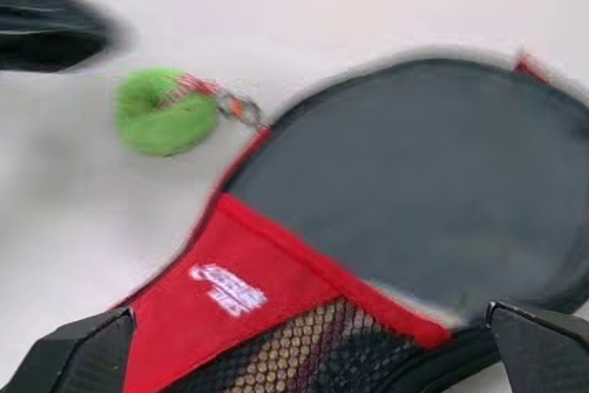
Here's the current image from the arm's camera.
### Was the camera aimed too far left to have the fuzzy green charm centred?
No

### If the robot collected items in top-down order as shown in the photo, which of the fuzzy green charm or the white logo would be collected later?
The white logo

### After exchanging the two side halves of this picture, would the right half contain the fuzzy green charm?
Yes

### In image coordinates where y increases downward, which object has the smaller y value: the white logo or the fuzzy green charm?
The fuzzy green charm

